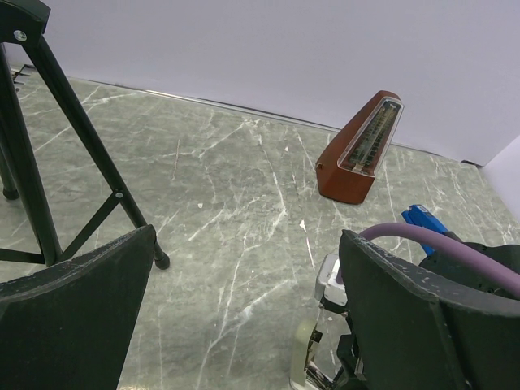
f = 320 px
Should the end effector go left or right so it's aligned with the tripod?
Answer:
left
Forward gap along the gripper's pointing direction between gripper tips and the tripod? A rough figure will do.
Answer:
0.10 metres
